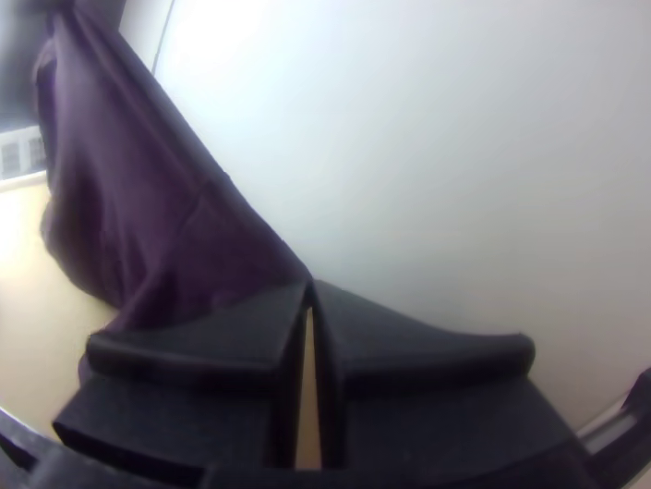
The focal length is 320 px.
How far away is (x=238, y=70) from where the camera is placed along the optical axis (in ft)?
1.374

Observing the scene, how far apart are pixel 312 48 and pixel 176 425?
1.316 feet

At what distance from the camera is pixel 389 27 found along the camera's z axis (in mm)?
272

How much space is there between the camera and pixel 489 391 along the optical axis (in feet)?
0.135

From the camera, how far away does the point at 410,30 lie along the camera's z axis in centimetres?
26.0

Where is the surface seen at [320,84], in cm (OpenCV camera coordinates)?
(-0.4, -18.6, 33.8)

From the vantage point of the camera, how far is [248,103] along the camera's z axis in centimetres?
41.5

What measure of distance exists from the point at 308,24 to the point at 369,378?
0.418 metres

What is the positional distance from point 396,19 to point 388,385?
345 mm

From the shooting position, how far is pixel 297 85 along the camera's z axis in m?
0.358

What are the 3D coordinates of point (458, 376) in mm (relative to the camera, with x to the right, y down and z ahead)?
(20, 20, 42)

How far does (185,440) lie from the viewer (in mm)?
32

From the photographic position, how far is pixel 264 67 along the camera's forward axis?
388 mm

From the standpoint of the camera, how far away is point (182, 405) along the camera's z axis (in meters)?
0.038

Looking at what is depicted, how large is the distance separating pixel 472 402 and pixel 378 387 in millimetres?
15

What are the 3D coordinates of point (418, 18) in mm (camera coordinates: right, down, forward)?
(99, -224, 252)
